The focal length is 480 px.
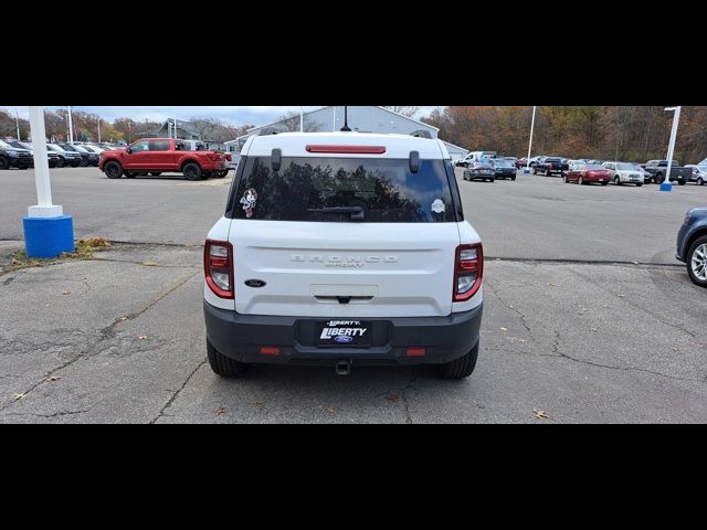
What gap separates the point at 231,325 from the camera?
10.6 ft

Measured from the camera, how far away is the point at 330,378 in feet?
13.2

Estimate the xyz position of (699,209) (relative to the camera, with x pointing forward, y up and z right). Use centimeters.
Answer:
(717, 83, 518)

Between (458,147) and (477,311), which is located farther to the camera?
(458,147)

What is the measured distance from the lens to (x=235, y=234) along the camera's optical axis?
3.15 m

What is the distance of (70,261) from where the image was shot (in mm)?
7578

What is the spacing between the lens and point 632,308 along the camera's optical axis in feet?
20.0

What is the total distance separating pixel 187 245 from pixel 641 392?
308 inches

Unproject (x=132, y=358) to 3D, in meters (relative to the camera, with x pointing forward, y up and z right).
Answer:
(4.29, -0.83, -1.98)

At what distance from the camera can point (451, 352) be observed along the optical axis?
10.9 feet

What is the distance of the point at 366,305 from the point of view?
3193 mm

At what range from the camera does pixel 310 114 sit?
176 ft

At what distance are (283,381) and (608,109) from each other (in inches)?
2989

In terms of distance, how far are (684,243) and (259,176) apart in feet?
22.7

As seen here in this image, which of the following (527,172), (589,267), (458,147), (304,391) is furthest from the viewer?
(458,147)

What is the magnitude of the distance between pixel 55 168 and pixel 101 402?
3633cm

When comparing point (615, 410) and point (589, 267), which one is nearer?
point (615, 410)

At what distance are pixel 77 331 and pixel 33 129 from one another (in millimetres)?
4166

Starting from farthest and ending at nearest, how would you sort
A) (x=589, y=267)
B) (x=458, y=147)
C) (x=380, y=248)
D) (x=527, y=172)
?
(x=458, y=147), (x=527, y=172), (x=589, y=267), (x=380, y=248)

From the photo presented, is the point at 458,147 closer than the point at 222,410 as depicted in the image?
No

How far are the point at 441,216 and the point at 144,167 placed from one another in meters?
24.8

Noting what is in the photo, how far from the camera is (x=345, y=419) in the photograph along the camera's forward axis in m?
3.38

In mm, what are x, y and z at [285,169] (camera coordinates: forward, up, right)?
(3307, 659, -469)
